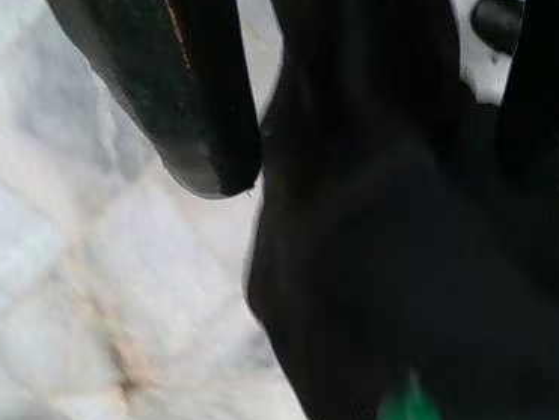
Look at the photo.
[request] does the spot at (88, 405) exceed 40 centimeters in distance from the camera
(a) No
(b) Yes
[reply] b
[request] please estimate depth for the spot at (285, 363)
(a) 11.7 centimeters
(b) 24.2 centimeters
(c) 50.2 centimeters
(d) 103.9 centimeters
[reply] a
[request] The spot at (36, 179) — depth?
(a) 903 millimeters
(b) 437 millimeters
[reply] a
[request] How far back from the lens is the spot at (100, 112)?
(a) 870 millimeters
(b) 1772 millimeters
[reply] a
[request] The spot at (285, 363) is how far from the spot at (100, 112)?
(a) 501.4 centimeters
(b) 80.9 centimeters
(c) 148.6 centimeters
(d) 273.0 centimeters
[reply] b
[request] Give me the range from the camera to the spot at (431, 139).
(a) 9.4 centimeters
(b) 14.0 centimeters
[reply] a
